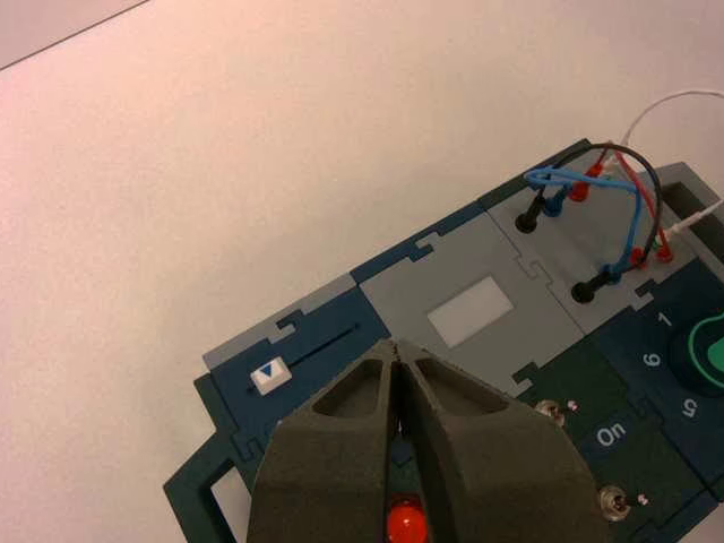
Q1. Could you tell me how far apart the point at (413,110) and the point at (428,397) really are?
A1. 39.5 cm

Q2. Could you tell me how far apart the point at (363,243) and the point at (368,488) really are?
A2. 33.6 cm

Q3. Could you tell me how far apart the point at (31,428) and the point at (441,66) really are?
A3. 45.7 cm

